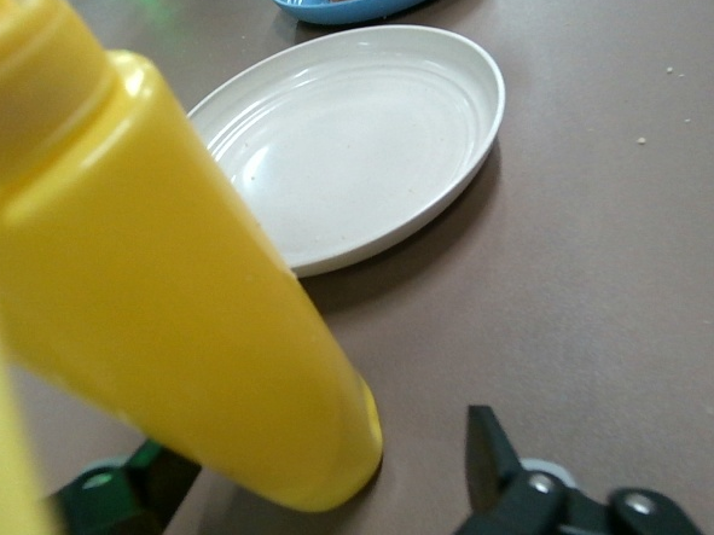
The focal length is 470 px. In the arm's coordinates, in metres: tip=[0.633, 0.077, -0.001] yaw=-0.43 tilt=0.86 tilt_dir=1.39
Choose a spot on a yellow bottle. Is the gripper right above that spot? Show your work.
Yellow bottle: at (140, 288)
Going straight down, the gripper lands at: (342, 420)
Error right in the image ≈ 0.008 m (measured parallel to the ground, though from here the point appears left of the landing spot)
Error up in the image ≈ -0.022 m (measured parallel to the ground, though from here the point appears above the landing spot)
Image right, in the arm's axes = (cos(yaw), sin(yaw)) = (cos(-0.43), sin(-0.43)) = (0.909, -0.417)
Image up, in the arm's axes = (-sin(yaw), cos(yaw)) = (0.417, 0.909)
Move = error right * image right + error up * image up = 0.008 * (0.909, -0.417) + (-0.022) * (0.417, 0.909) = (-0.002, -0.023) m
Target = tip + move = (0.633, 0.077) + (-0.002, -0.023) = (0.631, 0.054) m
Distance to move = sqrt((-0.002)^2 + (-0.023)^2) = 0.023 m
Lined up (within 0.02 m)? 0.023 >= 0.02, so no
